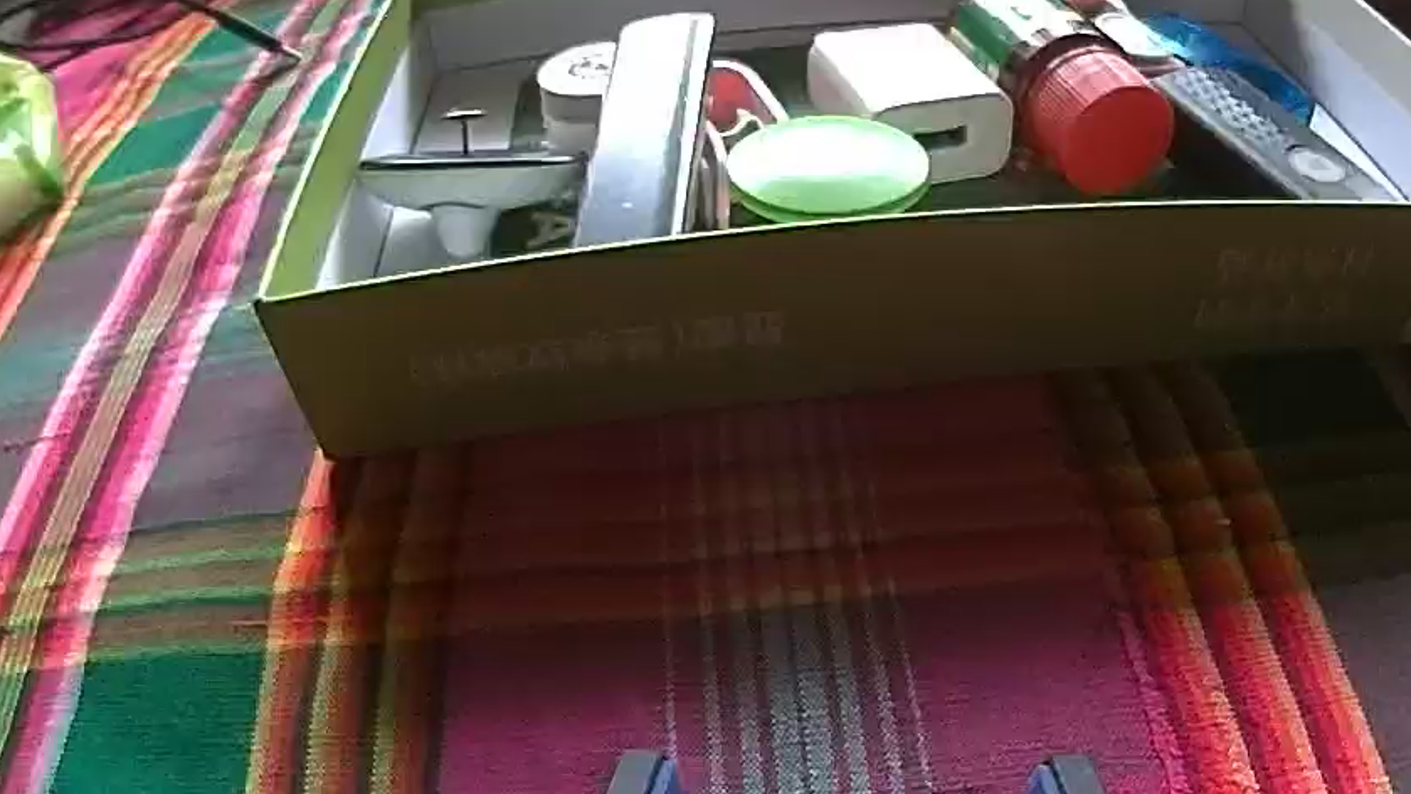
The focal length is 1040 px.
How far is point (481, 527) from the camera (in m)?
0.153
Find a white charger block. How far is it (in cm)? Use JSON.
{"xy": [912, 100], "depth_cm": 19.5}
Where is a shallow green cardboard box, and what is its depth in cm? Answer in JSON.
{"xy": [887, 318], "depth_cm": 15.9}
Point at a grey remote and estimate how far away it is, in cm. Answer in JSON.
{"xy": [1265, 142], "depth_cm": 18.7}
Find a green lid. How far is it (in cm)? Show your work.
Location: (828, 167)
Edges: (726, 172), (929, 162)
Size in the image = sqrt((929 - 726)^2 + (172 - 162)^2) = 203 px
True size: about 3.3 cm
Depth = focal length * true size / size in the image = 1040 * 3.3 / 203 = 16.9 cm
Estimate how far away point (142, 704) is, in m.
0.131
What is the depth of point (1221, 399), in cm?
17.3
